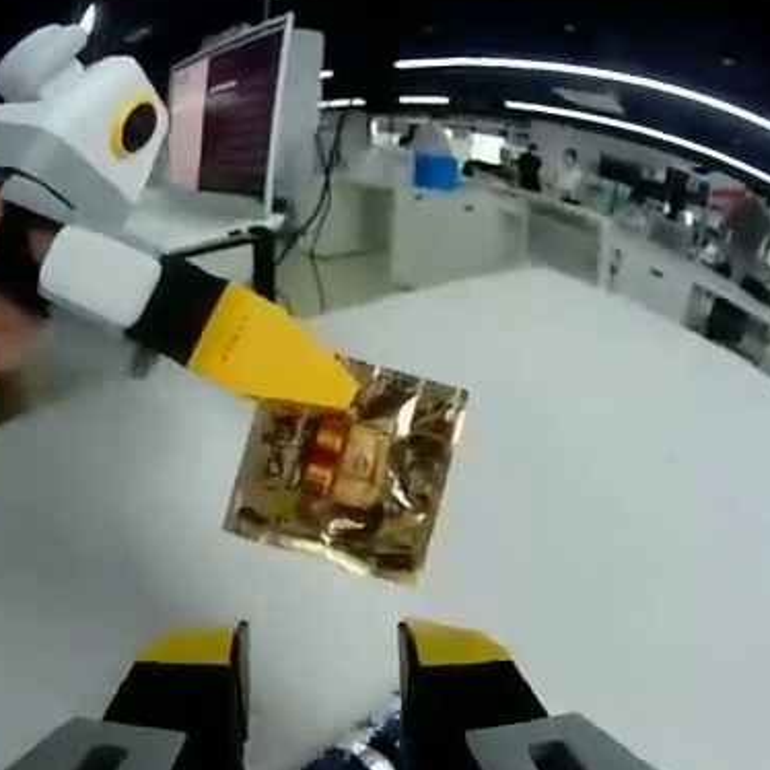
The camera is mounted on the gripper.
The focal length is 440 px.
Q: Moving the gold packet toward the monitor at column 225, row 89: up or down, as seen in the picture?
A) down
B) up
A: B
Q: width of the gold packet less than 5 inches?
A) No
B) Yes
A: B
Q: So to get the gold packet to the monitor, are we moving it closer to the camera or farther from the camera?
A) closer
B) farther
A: B
